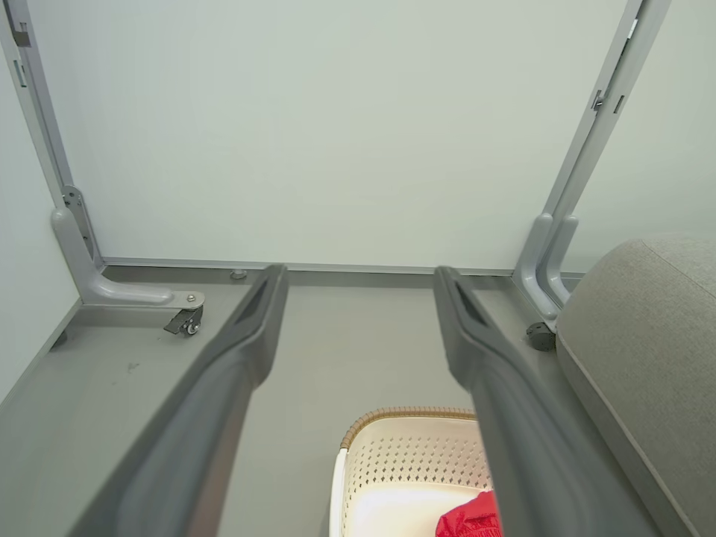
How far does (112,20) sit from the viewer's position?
50.2 cm

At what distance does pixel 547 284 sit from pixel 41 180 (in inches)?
38.99

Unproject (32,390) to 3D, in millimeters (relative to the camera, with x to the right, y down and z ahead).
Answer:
(-527, 199, 565)

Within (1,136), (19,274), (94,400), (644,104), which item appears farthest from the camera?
(644,104)

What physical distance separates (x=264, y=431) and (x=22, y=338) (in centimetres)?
37.1

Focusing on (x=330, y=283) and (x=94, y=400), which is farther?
(x=330, y=283)

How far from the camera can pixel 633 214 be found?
840mm

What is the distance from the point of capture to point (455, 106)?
0.649m

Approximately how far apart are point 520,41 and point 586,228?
1.502ft

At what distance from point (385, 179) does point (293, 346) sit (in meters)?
0.372

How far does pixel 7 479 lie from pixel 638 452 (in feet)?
2.791

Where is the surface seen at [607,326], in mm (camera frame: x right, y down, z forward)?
(378, 88, 557)

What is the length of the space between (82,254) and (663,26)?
1076 mm

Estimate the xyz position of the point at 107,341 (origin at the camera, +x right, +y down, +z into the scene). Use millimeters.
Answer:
(-466, 137, 663)

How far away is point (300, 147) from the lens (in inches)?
25.72

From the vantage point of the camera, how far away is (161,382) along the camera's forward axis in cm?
60.9

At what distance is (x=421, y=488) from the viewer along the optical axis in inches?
19.84

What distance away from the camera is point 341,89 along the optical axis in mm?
607

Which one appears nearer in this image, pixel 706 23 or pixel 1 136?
pixel 1 136

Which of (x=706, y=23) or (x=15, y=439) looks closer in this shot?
(x=15, y=439)

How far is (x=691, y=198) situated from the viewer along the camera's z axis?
832 mm

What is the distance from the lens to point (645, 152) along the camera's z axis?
0.750 m

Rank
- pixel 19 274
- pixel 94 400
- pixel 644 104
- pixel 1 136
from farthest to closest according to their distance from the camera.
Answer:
pixel 644 104
pixel 94 400
pixel 19 274
pixel 1 136
